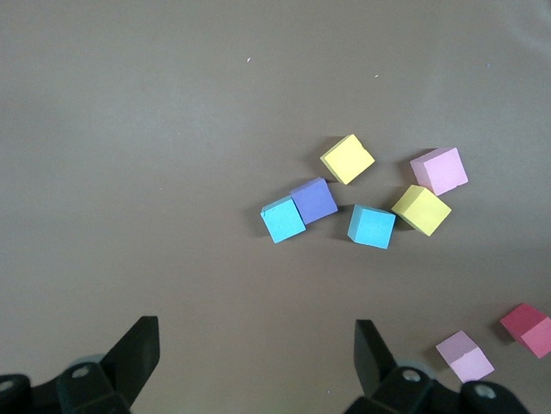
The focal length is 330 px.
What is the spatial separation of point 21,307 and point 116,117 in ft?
1.393

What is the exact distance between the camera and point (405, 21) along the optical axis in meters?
0.576

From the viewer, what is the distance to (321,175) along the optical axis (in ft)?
2.025

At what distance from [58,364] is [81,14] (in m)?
0.672

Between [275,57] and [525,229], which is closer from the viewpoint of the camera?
[275,57]

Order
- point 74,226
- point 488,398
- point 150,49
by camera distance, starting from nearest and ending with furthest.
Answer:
point 488,398
point 150,49
point 74,226

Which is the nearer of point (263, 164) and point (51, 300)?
point (263, 164)

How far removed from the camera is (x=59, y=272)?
0.647 metres

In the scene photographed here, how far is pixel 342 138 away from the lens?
607mm

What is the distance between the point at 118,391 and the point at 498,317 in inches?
29.69

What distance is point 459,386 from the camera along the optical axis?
2.245 ft

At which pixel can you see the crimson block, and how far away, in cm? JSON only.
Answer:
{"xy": [527, 328], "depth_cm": 60.6}

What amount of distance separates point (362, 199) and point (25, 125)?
24.92 inches

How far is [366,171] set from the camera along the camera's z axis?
617mm

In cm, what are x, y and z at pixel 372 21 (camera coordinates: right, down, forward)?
(16.4, -32.9, 57.6)

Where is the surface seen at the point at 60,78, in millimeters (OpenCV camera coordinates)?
(-389, -237, 591)

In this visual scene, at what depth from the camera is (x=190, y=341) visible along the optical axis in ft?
2.196

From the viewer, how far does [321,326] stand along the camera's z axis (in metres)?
0.663
